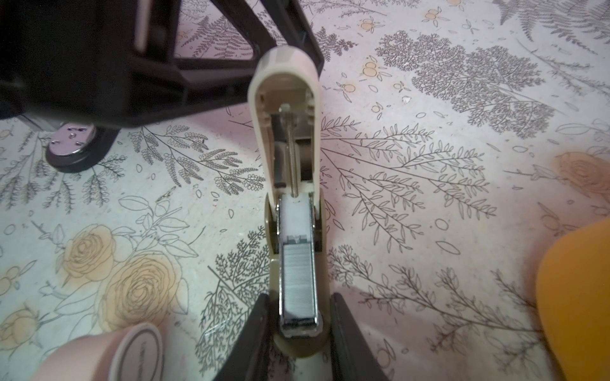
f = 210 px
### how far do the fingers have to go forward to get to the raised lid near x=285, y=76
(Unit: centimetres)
1.6cm.

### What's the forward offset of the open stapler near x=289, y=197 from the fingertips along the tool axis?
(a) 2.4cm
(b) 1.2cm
a

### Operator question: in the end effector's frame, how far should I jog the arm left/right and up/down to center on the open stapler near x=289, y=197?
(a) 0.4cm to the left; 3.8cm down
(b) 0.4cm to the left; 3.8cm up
b

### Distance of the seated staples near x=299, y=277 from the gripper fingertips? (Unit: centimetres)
1.5cm.

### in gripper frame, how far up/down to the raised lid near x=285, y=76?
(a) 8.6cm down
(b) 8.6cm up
b

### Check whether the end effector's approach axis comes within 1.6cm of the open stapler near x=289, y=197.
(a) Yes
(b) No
b

